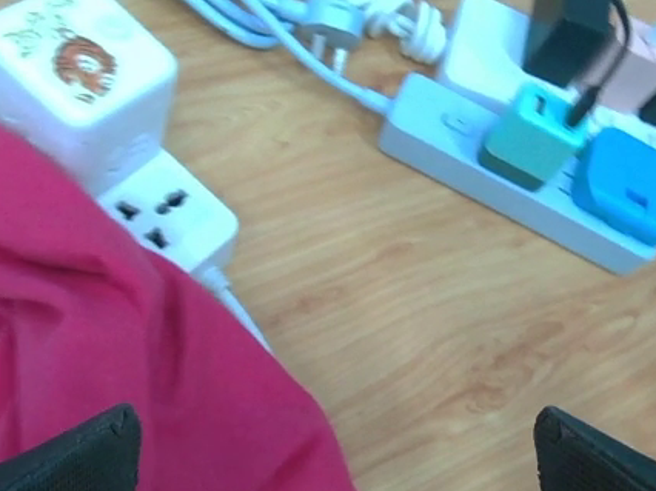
[request] Compared with the jaws, is the pink cloth at pixel (19, 276) on the left or the right?
[reply] Confirmed: left.
[request] Compared with the jaws, is the plug at pixel (535, 140) on the left or the right?
[reply] Confirmed: right.
[request] How far ahead of the fingertips, along the gripper's axis, is the pink cloth at pixel (19, 276)?
[reply] About 8.3 cm, forward only.
